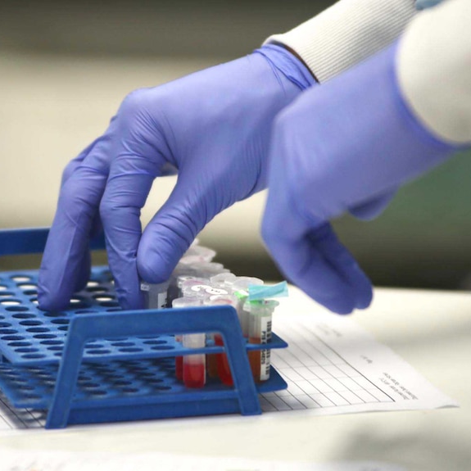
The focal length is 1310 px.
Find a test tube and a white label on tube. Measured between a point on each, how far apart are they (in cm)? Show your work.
Test tube: at (219, 341), depth ≈ 65.5 cm
White label on tube: at (265, 340), depth ≈ 65.3 cm
Gap in the image plane ≈ 2.3 cm
Depth gap = 65.5 - 65.3 = 0.2 cm
Total distance = √(gap in the image plane² + depth gap²) = √(2.3² + 0.2²) = 2.3 cm
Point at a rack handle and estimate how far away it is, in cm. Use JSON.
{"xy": [151, 327], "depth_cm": 62.6}
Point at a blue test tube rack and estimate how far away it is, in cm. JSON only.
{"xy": [89, 344], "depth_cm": 65.0}
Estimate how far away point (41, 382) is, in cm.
65.8
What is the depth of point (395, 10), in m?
0.770
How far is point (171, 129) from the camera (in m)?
0.735
